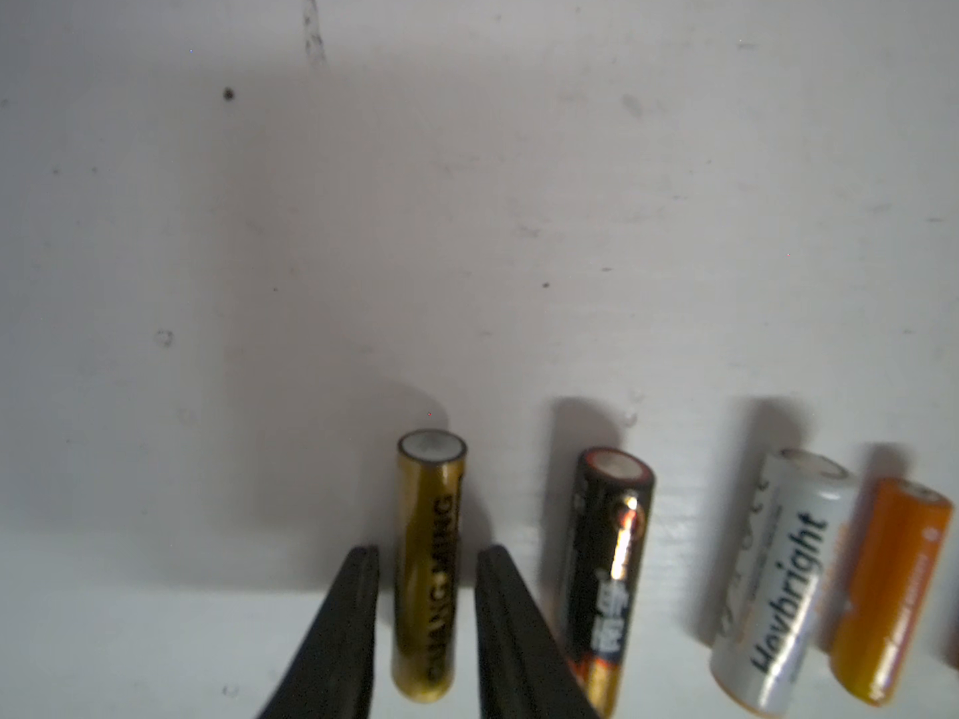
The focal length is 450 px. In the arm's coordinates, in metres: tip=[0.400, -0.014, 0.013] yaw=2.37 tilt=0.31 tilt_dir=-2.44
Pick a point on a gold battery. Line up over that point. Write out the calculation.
Gold battery: at (431, 506)
Going straight down, the gripper lands at: (432, 565)
Gap right in the image ~ 0.000 m
Gap up in the image ~ 0.019 m
Image right, in the arm's axes = (cos(yaw), sin(yaw)) = (cos(2.37), sin(2.37)) = (-0.717, 0.697)
Image up, in the arm's axes = (-sin(yaw), cos(yaw)) = (-0.697, -0.717)
Move = gap right * image right + gap up * image up = 0.000 * (-0.717, 0.697) + 0.019 * (-0.697, -0.717) = (-0.013, -0.014) m
New position = tip + move = (0.400, -0.014) + (-0.013, -0.014) = (0.387, -0.028) m
Length of the move = sqrt((-0.013)**2 + (-0.014)**2) = 0.019 m
Lined up before the move (within 0.02 m)? 0.019 < 0.02, so yes
